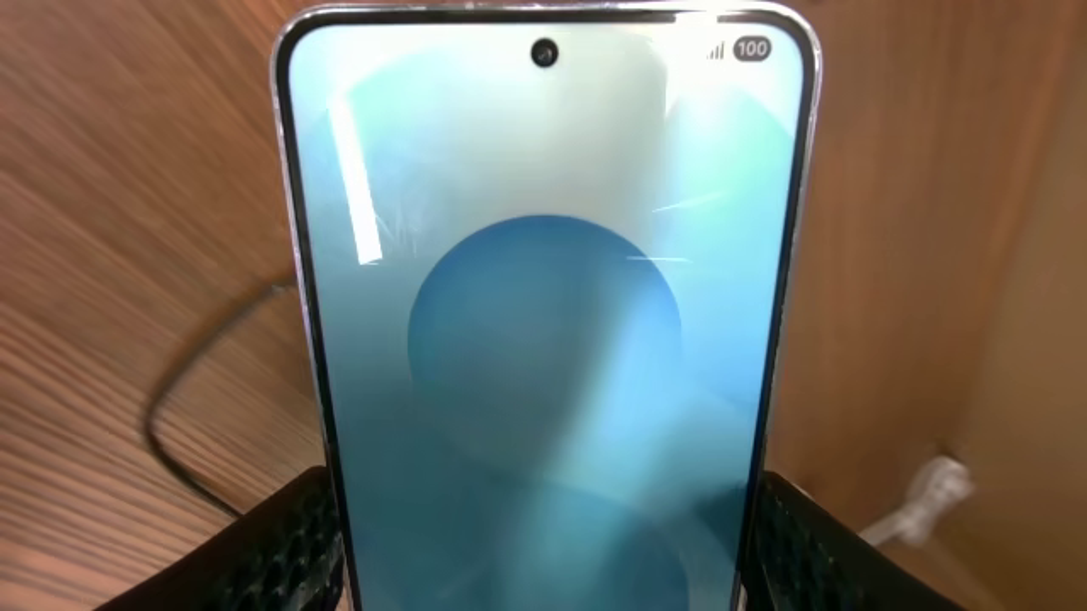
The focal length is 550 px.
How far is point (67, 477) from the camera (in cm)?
23.2
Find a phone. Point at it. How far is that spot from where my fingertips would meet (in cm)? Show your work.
Where the fingertips would meet: pixel (539, 501), depth ≈ 9.5 cm
Phone: pixel (546, 153), depth ≈ 7.2 cm
Forward = object depth - fingertip depth = 7.2 - 9.5 = -2.3 cm
Right of the fingertips ≈ 0.1 cm
Down from the fingertips ≈ -5.4 cm
Straight-line distance = sqrt(forward^2 + right^2 + down^2) = sqrt((-2.3)^2 + 0.1^2 + (-5.4)^2) = 5.9 cm
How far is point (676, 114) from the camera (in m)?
0.07
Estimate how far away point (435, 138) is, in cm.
7.2
